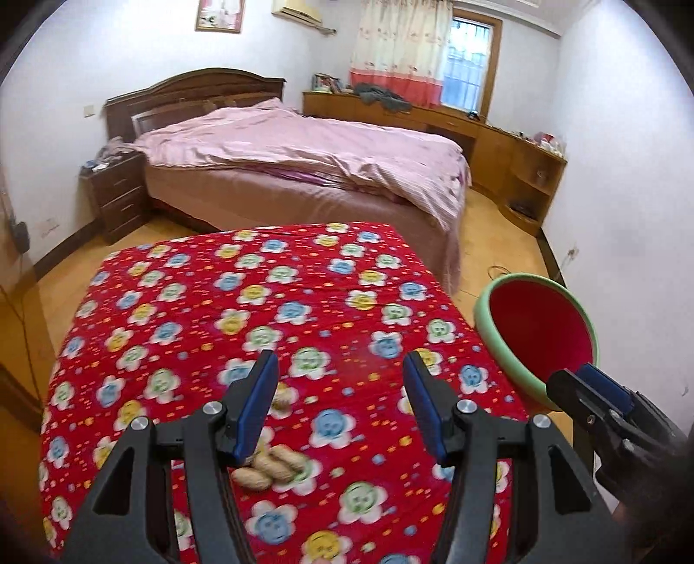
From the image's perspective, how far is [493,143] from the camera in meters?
2.222

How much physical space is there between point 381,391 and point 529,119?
11.525 feet

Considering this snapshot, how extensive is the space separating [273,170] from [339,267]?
80.6 centimetres

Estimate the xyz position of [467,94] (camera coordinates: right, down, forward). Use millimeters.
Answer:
(1574, -2452, 2481)

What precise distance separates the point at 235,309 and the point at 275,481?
0.201m

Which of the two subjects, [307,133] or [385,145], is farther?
[307,133]

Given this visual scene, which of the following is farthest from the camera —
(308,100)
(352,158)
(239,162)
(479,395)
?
(308,100)

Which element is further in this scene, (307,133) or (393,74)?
(393,74)

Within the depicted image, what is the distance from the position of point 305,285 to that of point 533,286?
1.270ft

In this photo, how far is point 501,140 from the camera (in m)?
2.134

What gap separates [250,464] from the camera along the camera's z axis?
169 millimetres

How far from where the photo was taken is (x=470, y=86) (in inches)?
94.11

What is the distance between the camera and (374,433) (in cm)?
20.9

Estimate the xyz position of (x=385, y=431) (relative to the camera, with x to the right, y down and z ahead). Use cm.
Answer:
(3.7, 12.8, 21.1)

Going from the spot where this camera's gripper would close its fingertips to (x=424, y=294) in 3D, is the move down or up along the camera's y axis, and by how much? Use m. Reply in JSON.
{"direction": "up", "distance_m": 0.025}

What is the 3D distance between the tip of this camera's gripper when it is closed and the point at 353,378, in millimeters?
132

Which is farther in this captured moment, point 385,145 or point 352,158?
point 385,145

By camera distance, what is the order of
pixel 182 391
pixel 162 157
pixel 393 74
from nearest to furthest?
pixel 182 391 → pixel 162 157 → pixel 393 74

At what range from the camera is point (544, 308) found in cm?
38.9

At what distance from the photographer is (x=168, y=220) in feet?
4.892

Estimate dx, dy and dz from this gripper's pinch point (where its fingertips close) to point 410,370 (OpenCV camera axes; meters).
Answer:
(0.027, -0.001, -0.027)

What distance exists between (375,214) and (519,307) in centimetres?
56.8

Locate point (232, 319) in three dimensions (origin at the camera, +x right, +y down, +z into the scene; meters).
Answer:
(-0.129, 0.038, 0.290)

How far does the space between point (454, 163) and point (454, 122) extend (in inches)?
62.06

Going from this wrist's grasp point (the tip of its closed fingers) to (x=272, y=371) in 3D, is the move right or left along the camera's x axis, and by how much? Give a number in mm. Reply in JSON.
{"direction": "left", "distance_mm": 29}

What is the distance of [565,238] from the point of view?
4.523ft

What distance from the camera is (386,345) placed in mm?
286
